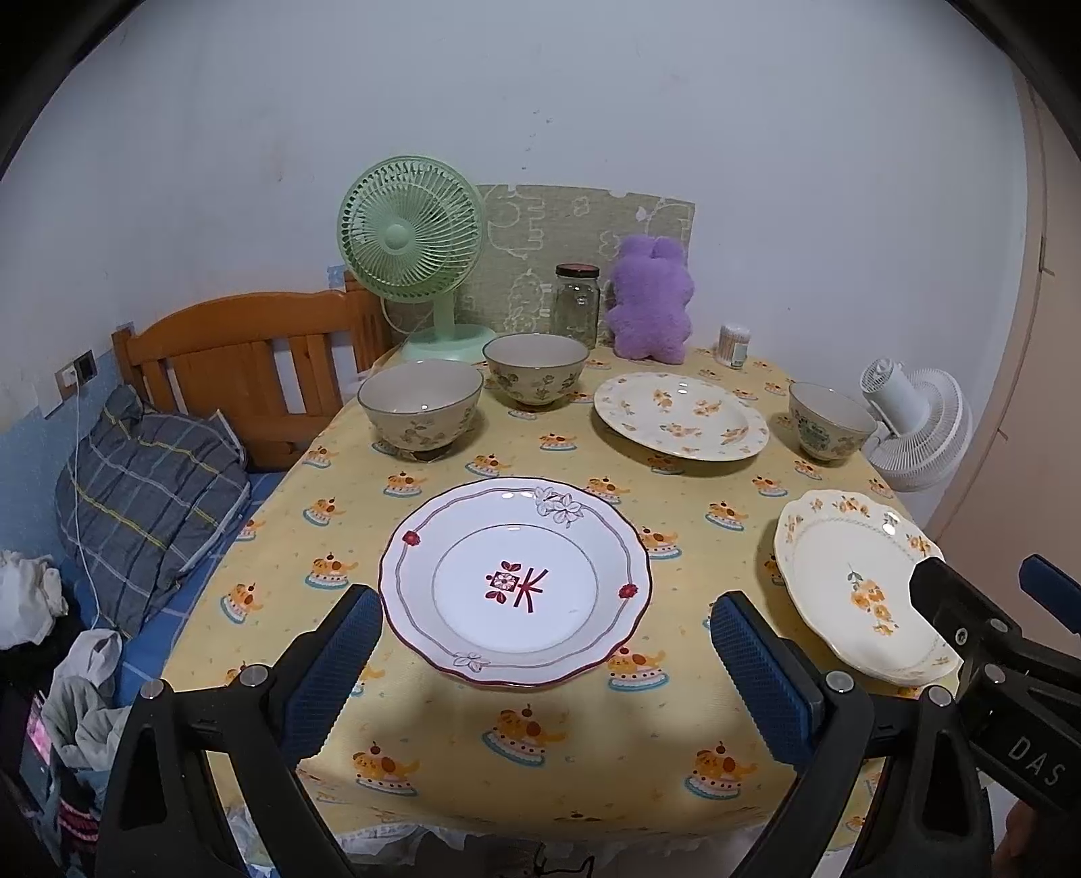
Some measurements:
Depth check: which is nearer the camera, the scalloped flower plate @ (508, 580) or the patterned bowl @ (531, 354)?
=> the scalloped flower plate
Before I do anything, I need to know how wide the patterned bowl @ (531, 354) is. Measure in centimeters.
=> 10.4 centimeters
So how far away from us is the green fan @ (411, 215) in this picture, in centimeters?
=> 43.1 centimeters
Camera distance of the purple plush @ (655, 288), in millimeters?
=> 600 millimeters
